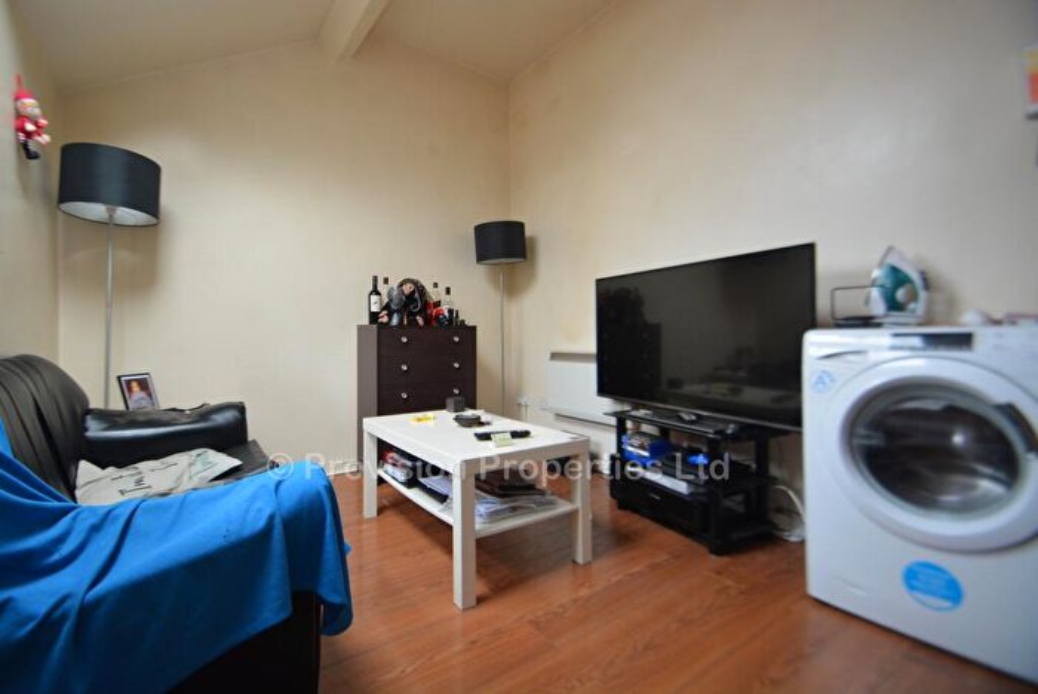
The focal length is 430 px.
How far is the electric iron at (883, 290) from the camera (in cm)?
142.2
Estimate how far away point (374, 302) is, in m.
2.615
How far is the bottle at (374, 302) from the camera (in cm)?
265.3
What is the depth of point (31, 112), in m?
1.464
